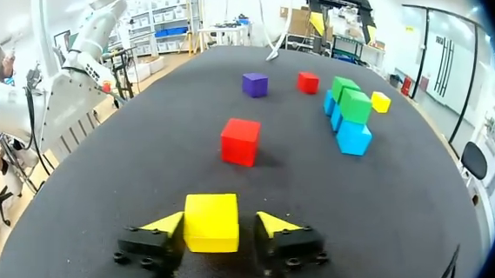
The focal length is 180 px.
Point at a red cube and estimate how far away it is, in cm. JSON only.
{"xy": [240, 133], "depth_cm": 15.7}
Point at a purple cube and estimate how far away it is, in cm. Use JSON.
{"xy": [255, 82], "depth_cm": 26.4}
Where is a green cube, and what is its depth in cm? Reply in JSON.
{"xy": [356, 106], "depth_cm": 15.9}
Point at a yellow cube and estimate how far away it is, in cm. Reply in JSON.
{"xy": [210, 230], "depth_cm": 8.6}
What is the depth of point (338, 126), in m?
0.20
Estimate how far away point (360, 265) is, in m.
0.09
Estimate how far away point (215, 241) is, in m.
0.09
